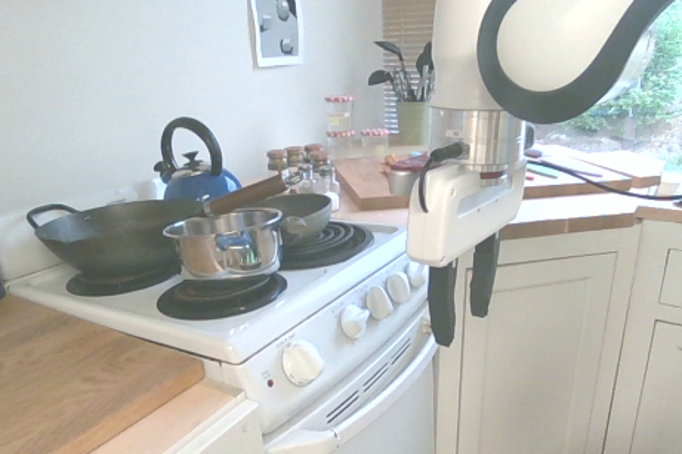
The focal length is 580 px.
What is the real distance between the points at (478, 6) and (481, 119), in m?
0.09
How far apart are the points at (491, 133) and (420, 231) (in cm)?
10.5
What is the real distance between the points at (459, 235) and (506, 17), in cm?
18.7
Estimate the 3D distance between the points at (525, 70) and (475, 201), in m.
0.16
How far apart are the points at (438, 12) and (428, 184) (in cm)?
14.9
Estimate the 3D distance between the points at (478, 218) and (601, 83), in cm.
18.6
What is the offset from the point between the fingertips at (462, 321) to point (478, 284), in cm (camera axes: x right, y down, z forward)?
2.2, -3.9, 2.0
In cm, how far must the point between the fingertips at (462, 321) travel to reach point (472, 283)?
5.0
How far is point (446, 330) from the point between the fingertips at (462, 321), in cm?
5.0
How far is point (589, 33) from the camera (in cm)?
35.7
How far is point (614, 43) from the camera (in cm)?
35.7
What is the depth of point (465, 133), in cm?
50.1
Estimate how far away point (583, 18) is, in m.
0.36
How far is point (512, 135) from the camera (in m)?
0.51
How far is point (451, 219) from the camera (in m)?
0.49
